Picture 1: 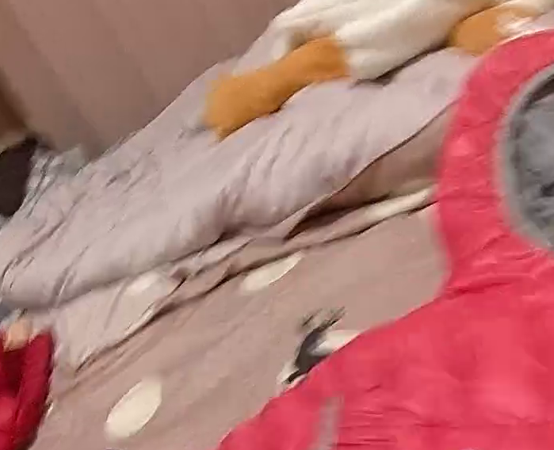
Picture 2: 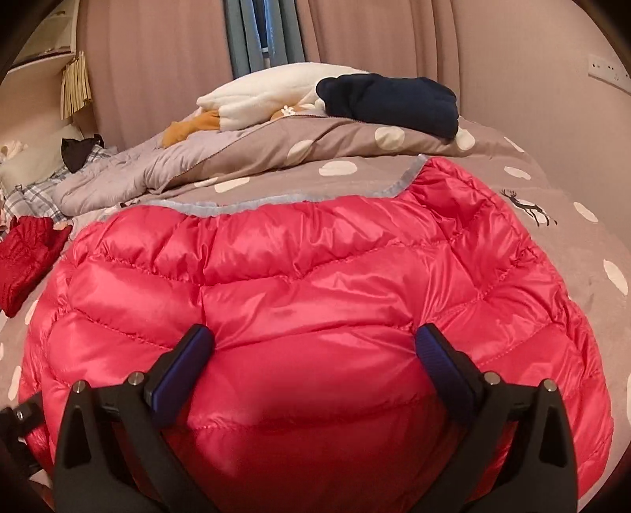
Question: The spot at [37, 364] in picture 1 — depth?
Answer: 0.397 m.

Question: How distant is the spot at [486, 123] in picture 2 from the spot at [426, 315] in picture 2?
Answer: 1.207 m.

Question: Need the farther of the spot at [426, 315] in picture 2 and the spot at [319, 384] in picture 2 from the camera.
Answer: The spot at [426, 315] in picture 2.

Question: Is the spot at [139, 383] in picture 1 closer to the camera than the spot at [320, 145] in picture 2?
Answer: Yep.

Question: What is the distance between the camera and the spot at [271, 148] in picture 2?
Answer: 0.349 m.

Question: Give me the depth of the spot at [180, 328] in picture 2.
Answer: 0.116 m.

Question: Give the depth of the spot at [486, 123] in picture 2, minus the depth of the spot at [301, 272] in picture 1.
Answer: 0.489 m.

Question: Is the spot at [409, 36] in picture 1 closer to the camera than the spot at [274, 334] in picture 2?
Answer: Nope.

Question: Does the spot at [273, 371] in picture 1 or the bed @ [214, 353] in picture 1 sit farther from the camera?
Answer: The bed @ [214, 353] in picture 1.

